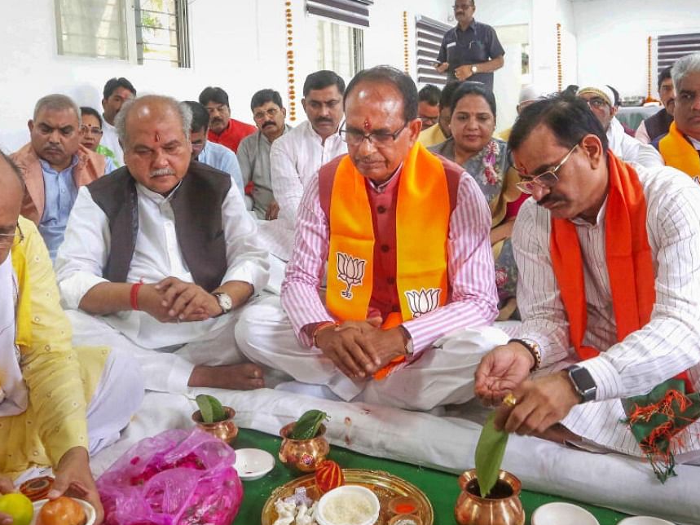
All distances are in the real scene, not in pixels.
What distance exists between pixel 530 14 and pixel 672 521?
39.5ft

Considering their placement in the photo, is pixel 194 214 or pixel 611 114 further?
pixel 611 114

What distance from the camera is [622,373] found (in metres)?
1.85

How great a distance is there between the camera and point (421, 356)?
2439 mm

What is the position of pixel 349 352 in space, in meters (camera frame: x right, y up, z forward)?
(0.00, -0.27, 2.28)

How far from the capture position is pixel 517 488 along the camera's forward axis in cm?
167

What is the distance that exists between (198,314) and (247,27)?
5289 millimetres

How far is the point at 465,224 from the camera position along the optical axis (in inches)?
101

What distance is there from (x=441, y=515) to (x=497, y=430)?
330 millimetres

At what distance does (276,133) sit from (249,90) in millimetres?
1764

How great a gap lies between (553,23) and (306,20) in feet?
19.4

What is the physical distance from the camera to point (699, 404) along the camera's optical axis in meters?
1.94

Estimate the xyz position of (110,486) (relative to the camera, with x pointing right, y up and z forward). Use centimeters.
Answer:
(-55, -52, 168)

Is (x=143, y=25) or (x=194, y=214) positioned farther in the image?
(x=143, y=25)

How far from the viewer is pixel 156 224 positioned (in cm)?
290

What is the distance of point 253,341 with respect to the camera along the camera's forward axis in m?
2.66

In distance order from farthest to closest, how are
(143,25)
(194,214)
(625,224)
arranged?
(143,25) > (194,214) > (625,224)

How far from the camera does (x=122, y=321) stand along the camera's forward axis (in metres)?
2.82

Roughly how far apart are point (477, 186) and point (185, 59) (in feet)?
14.8

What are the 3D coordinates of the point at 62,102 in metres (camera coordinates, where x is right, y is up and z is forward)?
(-1.65, 0.92, 4.13)

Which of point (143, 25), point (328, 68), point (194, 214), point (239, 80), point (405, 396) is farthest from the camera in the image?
point (328, 68)

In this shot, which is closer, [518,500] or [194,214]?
[518,500]

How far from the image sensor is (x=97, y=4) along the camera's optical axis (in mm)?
5491
